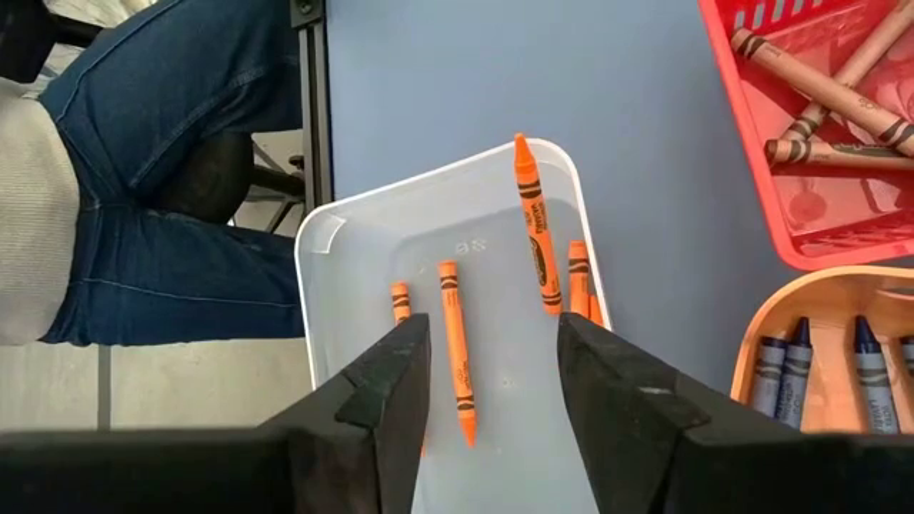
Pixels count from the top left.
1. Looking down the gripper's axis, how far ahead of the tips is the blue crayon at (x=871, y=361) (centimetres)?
About 4.8 cm, forward only.
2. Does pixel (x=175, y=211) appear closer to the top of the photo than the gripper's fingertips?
Yes.
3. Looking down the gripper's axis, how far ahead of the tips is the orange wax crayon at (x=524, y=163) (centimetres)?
About 7.3 cm, forward only.
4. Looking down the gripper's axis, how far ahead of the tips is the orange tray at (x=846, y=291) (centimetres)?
About 4.5 cm, forward only.
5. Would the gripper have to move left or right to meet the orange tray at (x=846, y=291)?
Going by the photo, right.
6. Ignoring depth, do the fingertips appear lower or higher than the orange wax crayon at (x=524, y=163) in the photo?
In the photo, the fingertips appear lower than the orange wax crayon at (x=524, y=163).
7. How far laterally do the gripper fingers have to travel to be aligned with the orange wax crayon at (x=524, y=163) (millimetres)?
Should be 15 mm right.
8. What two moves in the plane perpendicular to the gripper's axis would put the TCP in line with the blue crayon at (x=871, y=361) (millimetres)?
Move the gripper 141 mm right and 39 mm down.
